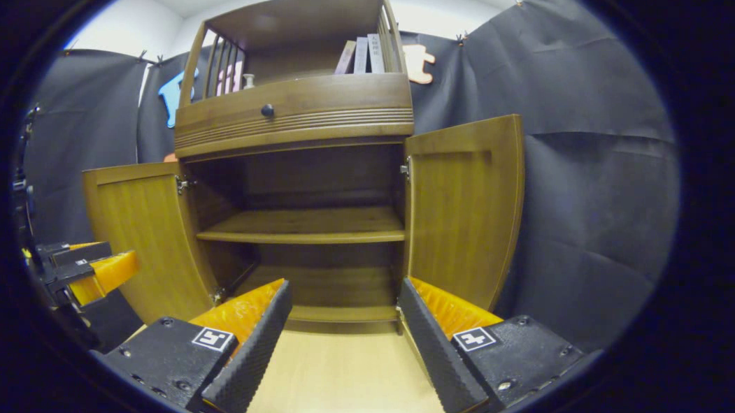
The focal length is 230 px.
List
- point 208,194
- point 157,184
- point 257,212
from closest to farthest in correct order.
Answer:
point 157,184 < point 208,194 < point 257,212

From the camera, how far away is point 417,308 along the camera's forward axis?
0.376ft

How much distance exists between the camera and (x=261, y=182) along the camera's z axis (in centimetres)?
77.3

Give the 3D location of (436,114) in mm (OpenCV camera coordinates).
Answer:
(343, -490, 951)

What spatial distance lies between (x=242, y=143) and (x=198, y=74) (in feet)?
2.641

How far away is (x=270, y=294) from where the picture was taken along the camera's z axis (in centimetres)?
12.3

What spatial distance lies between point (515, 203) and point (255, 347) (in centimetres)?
20.0

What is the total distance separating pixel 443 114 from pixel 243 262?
115.3 centimetres

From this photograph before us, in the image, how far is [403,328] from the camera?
57.0 cm

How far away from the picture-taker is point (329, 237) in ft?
1.570

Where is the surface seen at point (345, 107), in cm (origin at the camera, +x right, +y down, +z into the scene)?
(-3.7, -21.1, 38.1)

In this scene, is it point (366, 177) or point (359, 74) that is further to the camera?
point (366, 177)

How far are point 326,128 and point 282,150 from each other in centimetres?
10.0

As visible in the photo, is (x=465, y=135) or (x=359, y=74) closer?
(x=465, y=135)

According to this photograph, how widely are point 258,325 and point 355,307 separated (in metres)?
0.581

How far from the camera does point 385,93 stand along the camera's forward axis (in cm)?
37.8

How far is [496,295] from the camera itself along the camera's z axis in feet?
0.586

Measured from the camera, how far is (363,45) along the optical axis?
54.4 cm

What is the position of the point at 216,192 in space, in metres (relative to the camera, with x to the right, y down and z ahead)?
(-0.466, -0.045, 0.576)

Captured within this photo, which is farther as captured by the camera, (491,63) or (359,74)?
(491,63)

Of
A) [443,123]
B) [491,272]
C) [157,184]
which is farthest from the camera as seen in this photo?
[443,123]

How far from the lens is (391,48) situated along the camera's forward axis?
439 millimetres

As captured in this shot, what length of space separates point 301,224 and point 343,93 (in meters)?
0.387
